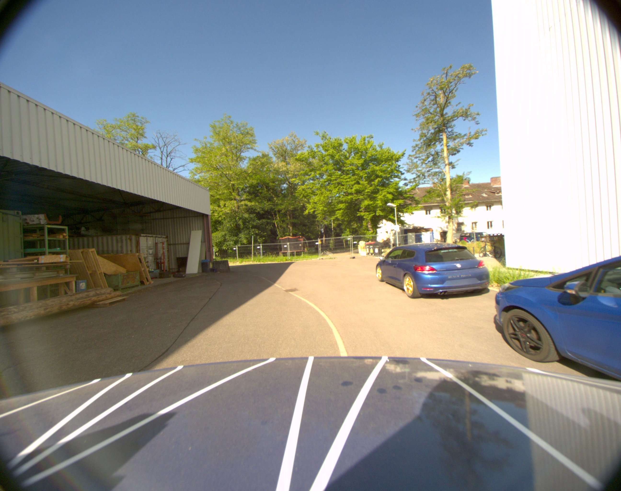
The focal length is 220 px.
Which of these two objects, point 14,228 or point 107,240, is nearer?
point 14,228

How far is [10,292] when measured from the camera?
17.9ft

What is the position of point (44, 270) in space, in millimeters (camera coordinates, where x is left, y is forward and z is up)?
(7450, 6090, -622)

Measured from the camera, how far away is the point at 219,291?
8.34 m

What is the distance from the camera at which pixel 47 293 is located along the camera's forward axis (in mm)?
7219

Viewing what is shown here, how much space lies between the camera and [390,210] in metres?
27.1

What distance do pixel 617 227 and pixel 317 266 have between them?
11836mm

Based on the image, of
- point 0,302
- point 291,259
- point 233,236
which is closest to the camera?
point 0,302

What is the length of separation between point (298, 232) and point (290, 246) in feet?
43.9

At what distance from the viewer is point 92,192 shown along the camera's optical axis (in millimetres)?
12065

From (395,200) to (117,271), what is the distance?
22274mm

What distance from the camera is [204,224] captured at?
14.8 m

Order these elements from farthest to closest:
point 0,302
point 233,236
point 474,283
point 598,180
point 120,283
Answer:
point 233,236
point 120,283
point 0,302
point 598,180
point 474,283

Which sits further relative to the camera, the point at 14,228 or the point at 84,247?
the point at 84,247

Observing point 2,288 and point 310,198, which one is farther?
point 310,198

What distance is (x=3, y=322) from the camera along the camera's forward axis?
14.1ft

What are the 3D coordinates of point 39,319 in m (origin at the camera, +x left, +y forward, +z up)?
(5.88, 4.71, -1.55)

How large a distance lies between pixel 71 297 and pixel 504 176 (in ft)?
50.2

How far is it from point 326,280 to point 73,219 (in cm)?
1850

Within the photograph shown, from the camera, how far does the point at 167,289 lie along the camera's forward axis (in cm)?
938

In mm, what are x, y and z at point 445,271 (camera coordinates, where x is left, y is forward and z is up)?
(-3002, 4884, -521)

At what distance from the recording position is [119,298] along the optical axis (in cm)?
679

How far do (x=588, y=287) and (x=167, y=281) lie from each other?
14.1 metres
